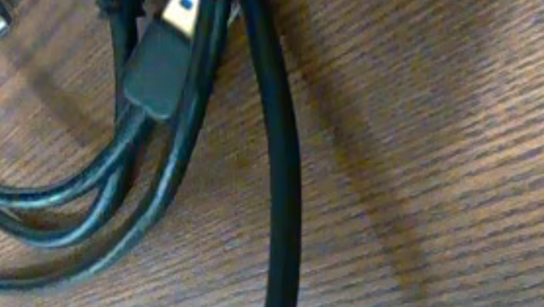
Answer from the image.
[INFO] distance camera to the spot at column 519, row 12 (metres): 0.096
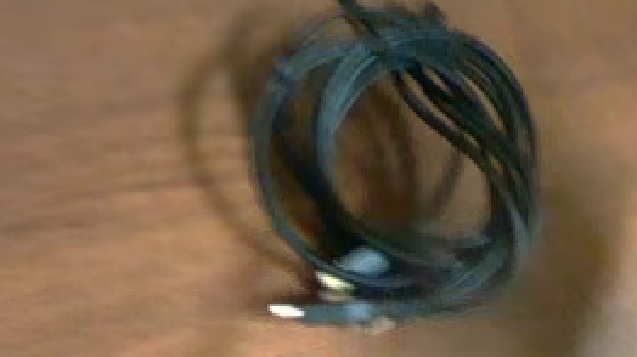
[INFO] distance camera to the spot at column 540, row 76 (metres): 0.475
